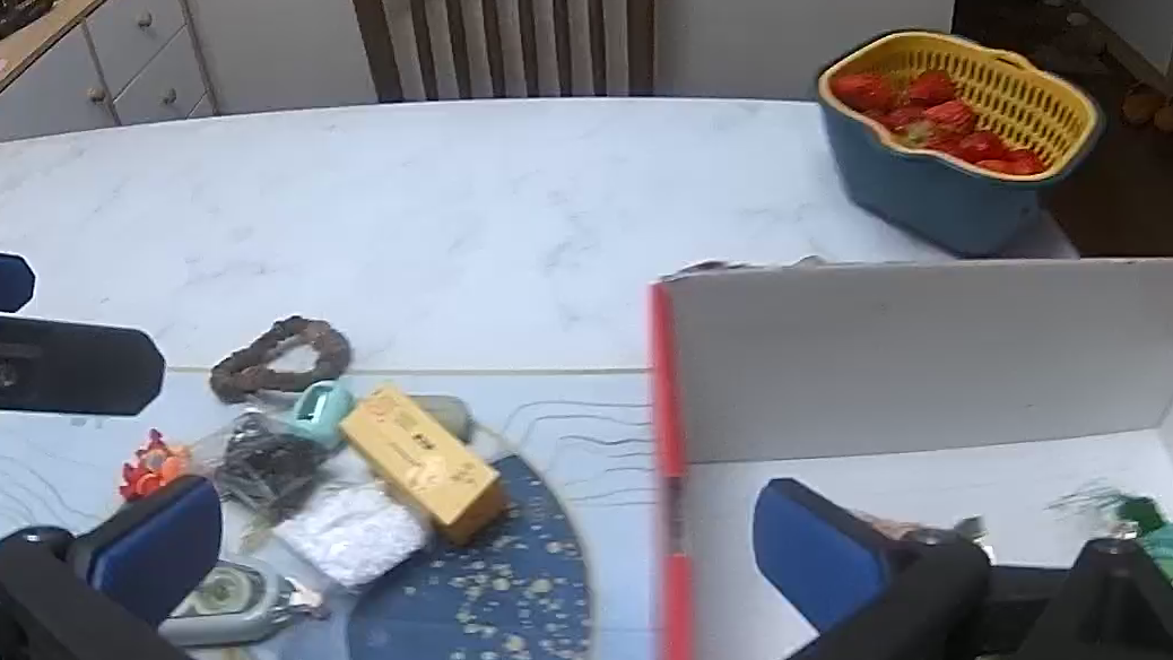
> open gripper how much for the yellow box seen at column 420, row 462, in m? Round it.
0.04m
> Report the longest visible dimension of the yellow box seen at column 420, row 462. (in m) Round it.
0.08m
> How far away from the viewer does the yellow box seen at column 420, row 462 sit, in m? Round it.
0.35m
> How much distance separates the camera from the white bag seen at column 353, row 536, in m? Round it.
0.35m
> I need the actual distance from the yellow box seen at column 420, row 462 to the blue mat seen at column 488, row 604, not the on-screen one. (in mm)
67mm
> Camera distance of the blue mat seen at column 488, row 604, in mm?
335mm
